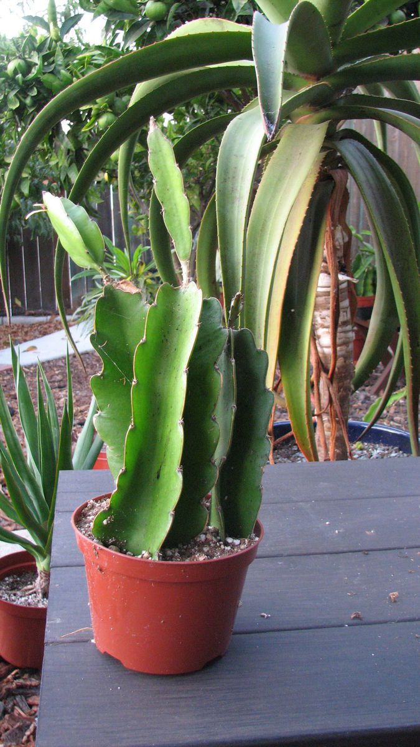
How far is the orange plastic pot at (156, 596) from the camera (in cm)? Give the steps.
Endpoints: (73, 531), (263, 531)
Real size ≈ 18.1 cm
Apparent size = 263 - 73 = 190 px
Focal length ≈ 620 px
Depth = focal length * real size / apparent size = 620 * 18.1 / 190 = 59.1 cm
